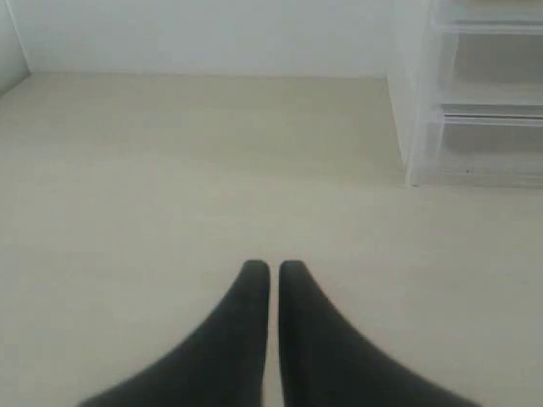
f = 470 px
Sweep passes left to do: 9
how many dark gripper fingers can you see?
There are two dark gripper fingers.
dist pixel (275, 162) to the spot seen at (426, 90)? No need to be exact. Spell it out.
one hundred sixty-two millimetres
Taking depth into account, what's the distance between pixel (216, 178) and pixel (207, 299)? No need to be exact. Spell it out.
one hundred fifty-two millimetres
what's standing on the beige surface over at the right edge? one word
Shelves
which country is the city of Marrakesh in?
Morocco
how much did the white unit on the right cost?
Can't tell its price from a photo.
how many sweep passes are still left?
There are 9 sweep passes left.
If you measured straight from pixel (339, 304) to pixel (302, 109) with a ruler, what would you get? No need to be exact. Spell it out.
three hundred four millimetres
